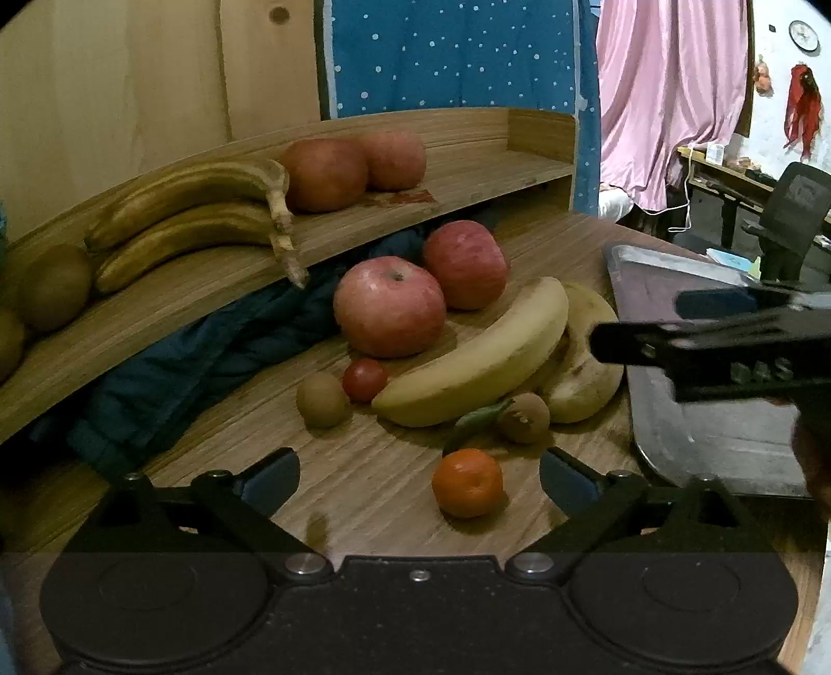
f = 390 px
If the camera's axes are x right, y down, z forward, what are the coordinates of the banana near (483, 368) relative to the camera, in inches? (1.2, 0.2, 6.8)
